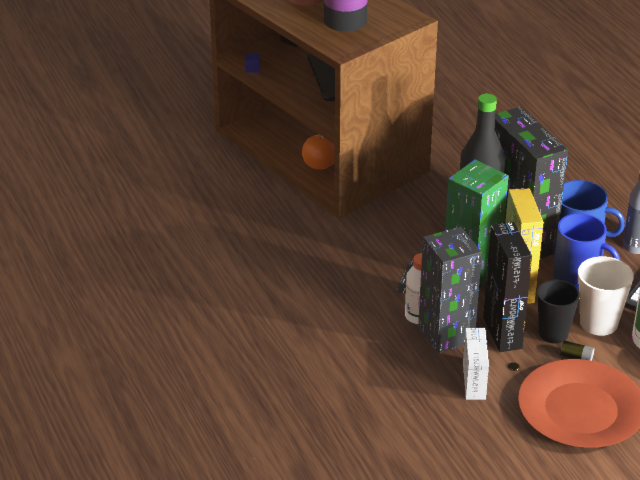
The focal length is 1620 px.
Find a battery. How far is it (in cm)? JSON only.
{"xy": [576, 351], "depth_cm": 260.7}
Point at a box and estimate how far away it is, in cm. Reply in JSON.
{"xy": [507, 286], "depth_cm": 255.0}
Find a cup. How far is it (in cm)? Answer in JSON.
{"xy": [603, 293], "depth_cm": 259.9}
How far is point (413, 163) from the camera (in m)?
2.986
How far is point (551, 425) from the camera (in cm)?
249.3
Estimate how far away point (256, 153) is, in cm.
305.4
